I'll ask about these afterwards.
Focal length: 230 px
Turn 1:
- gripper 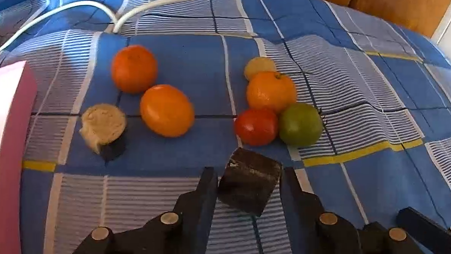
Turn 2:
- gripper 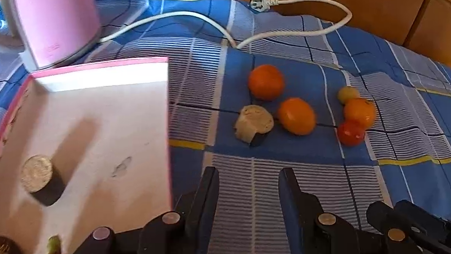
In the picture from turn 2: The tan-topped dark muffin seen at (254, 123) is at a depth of 20.4 cm.
